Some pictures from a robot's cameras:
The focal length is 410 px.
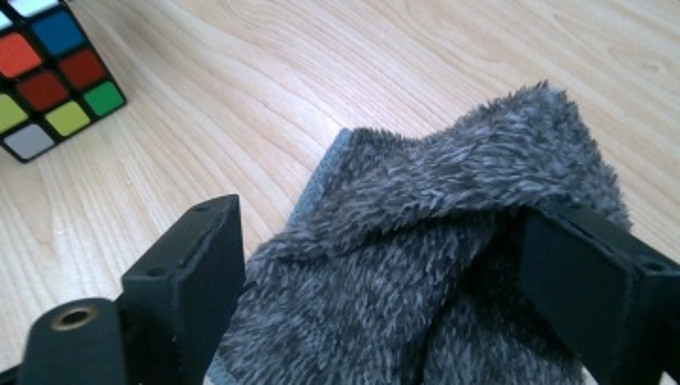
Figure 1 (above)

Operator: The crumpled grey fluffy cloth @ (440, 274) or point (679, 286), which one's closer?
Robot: point (679, 286)
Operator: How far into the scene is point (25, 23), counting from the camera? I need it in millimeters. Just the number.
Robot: 161
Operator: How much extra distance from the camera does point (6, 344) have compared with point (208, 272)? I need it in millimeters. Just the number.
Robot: 74
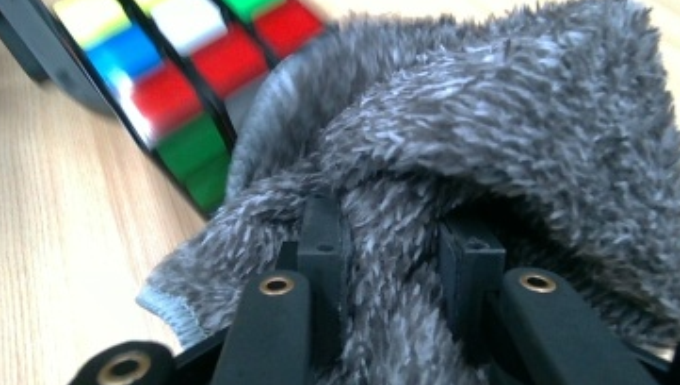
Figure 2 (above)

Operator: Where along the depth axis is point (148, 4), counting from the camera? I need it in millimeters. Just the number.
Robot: 119
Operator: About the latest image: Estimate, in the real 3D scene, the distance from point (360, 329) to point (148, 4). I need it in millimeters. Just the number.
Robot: 109
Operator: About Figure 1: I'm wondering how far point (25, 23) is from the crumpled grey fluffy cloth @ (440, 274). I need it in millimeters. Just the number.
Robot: 182
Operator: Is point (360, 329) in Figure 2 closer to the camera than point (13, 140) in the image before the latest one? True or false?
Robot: True.
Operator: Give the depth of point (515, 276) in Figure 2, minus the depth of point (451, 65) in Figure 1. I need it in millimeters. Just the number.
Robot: -158
